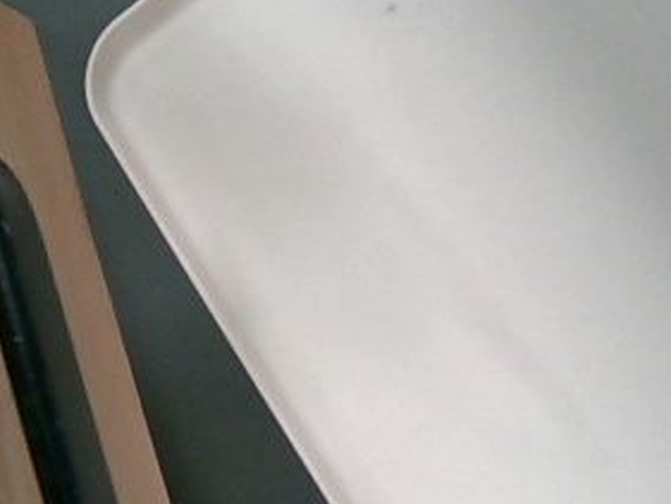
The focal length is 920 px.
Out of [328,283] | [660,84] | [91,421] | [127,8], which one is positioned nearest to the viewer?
[91,421]

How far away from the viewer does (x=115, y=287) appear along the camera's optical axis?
42.4cm

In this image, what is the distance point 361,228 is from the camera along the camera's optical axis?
39.8cm

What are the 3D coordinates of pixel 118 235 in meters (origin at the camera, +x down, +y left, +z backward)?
(-0.008, 0.101, -0.425)

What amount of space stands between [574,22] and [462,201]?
0.282 ft

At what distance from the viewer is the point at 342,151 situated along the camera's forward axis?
15.79 inches

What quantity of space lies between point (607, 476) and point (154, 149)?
242mm

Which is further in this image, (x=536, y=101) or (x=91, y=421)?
(x=536, y=101)

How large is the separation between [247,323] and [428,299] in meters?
0.081

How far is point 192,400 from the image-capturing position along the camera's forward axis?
1.360 ft

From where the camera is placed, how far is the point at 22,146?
25.1 centimetres

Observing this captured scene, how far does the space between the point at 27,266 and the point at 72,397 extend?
23mm

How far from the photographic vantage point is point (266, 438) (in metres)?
0.407

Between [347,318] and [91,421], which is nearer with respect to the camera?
[91,421]

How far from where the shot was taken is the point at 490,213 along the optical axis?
0.386m

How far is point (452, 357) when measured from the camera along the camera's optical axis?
388mm

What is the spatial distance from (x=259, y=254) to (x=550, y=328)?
0.129 metres

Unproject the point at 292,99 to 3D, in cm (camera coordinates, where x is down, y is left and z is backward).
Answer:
(-6.7, 1.9, -40.7)

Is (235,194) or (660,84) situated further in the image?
(235,194)

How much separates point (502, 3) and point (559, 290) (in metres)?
0.122

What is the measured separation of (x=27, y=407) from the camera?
148 millimetres

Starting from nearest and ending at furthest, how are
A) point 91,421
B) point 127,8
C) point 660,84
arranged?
1. point 91,421
2. point 660,84
3. point 127,8

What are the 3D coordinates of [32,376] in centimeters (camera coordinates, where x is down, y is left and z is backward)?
(2.0, 4.9, -14.8)
